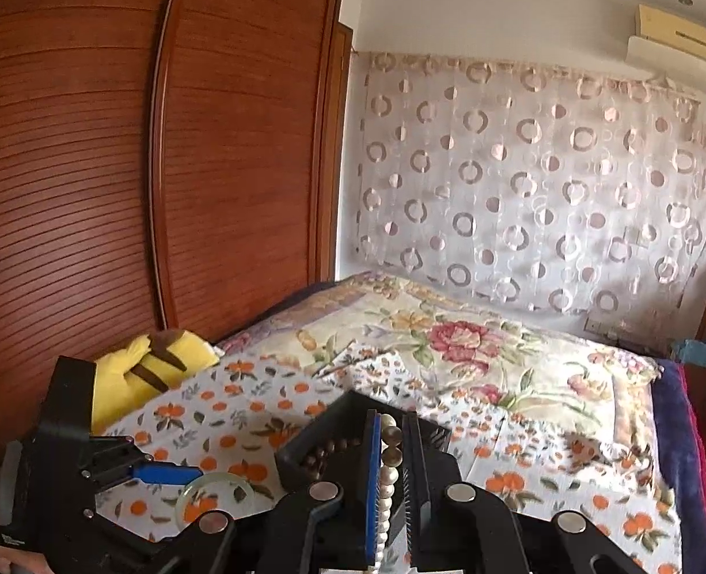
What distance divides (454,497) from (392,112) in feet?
7.792

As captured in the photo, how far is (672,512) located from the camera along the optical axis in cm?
21.6

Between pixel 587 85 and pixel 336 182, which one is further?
pixel 336 182

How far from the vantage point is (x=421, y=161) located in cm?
210.7

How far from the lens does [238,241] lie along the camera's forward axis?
1145 millimetres

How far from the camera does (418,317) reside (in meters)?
1.339

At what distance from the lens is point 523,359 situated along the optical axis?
1.068m

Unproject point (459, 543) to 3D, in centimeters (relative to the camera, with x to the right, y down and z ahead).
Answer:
(2.2, 5.5, 5.9)

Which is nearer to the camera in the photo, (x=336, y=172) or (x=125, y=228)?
(x=125, y=228)

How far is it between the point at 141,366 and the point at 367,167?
200.6cm

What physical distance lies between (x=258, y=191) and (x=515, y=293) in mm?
1592

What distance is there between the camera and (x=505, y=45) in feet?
5.307

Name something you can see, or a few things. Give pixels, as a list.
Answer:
- bangle (216,494)
- beads (385,499)

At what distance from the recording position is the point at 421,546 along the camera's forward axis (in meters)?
0.060

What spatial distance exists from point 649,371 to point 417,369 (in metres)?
0.908

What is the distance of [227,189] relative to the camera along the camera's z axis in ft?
3.457

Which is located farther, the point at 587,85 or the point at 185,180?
the point at 587,85

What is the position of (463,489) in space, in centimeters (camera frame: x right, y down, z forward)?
(2.5, 4.7, 7.1)
